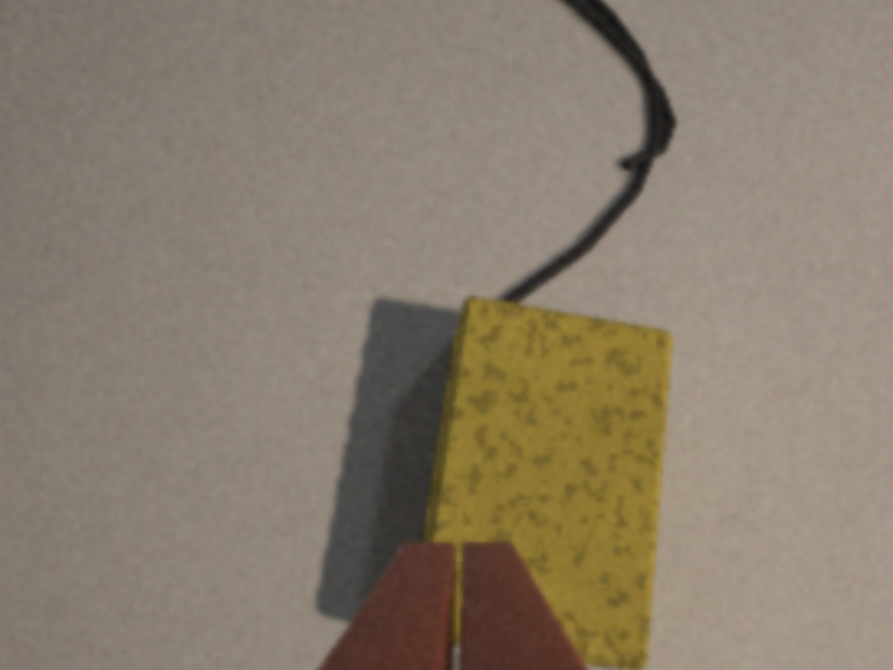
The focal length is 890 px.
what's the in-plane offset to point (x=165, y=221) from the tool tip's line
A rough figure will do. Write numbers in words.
Ninety-one millimetres left, forty-six millimetres up
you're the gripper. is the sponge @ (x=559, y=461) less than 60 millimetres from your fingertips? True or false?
False
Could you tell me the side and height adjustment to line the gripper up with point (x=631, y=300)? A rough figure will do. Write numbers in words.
Fifty-one millimetres right, twenty-two millimetres up
